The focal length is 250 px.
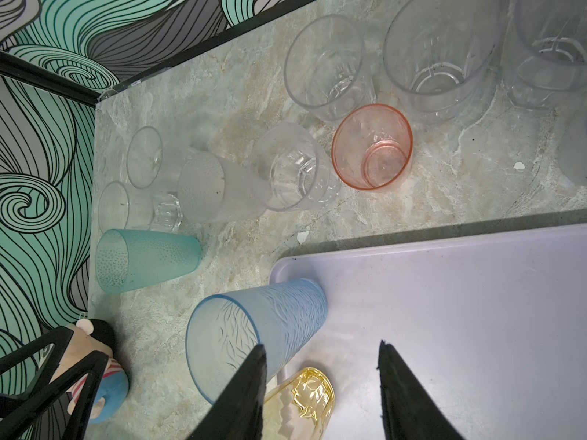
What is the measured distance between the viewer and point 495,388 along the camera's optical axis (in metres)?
0.215

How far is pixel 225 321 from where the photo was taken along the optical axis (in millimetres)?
247

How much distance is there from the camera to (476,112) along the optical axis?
235 mm

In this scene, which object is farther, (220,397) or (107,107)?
(107,107)

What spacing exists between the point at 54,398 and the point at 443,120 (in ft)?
1.307

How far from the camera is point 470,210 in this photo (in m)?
0.234

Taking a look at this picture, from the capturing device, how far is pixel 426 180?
25.7 centimetres

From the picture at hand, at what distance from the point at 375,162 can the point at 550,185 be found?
6.46 inches

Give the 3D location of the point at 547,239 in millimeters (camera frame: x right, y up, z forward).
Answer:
(230, -16, 199)

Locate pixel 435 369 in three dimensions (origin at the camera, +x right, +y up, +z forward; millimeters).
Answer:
(146, -144, 242)

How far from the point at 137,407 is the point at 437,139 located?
0.651 meters

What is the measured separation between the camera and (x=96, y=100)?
667mm

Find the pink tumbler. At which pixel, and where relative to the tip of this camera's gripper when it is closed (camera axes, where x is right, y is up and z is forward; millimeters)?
(372, 146), offset (85, 131, 190)

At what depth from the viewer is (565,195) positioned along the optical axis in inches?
7.70

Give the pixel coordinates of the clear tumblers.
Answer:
(325,65)

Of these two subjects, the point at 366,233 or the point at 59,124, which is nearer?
the point at 366,233

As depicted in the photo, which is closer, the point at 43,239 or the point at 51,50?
the point at 51,50

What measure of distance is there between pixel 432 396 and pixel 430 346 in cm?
4.7

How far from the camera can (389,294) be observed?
269 mm
